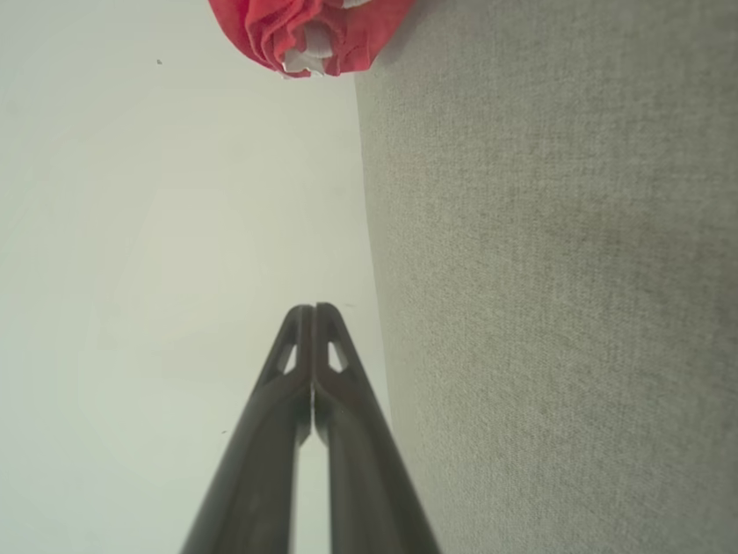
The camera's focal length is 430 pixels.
<question>Identify the one closer to the camera: pixel (52, 216) or pixel (43, 546).</question>
<answer>Pixel (52, 216)</answer>
<question>How far is pixel (43, 546) away from pixel (52, 216)? [centimeters]</question>
<answer>Approximately 54.3 centimeters</answer>
<question>What's the depth of pixel (269, 306) in this frame? [centimeters]</question>
<answer>Approximately 61.5 centimeters</answer>
<question>For this image, determine the depth of pixel (119, 415). [centimeters]</question>
<answer>Approximately 59.5 centimeters</answer>
<question>How far away from the viewer does pixel (2, 335) sit? [centimeters]</question>
<answer>Approximately 52.5 centimeters</answer>
<question>Say the depth of pixel (83, 448). [centimeters]</question>
<answer>Approximately 59.2 centimeters</answer>
<question>Work out how far pixel (269, 306) is from pixel (83, 448). [centimeters]</question>
<answer>Approximately 35.8 centimeters</answer>
